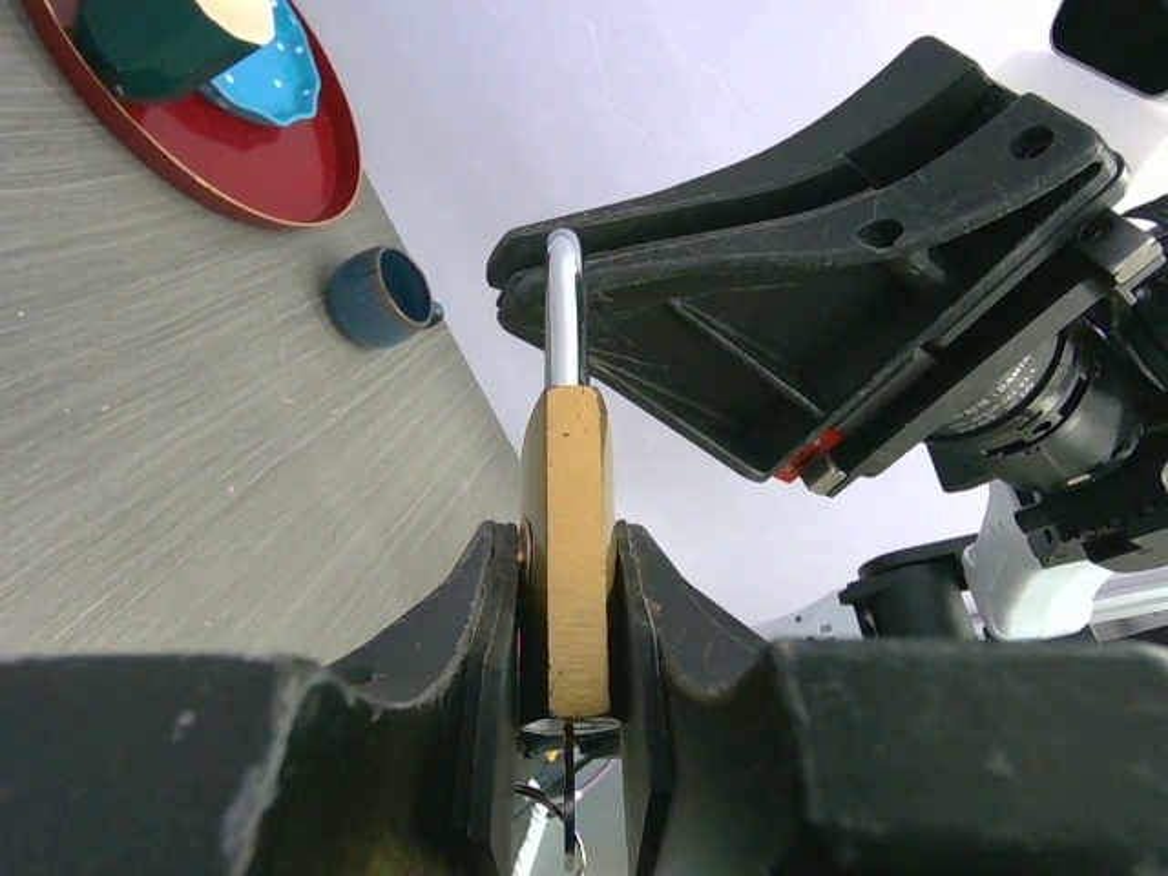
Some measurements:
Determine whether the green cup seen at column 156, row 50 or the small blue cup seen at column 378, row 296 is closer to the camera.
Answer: The green cup.
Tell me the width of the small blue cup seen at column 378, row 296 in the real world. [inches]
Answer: 3.8 inches.
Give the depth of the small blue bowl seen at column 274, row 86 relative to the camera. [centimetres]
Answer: 63.8 centimetres.
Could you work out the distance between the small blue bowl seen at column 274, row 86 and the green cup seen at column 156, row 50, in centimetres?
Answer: 19.6 centimetres.
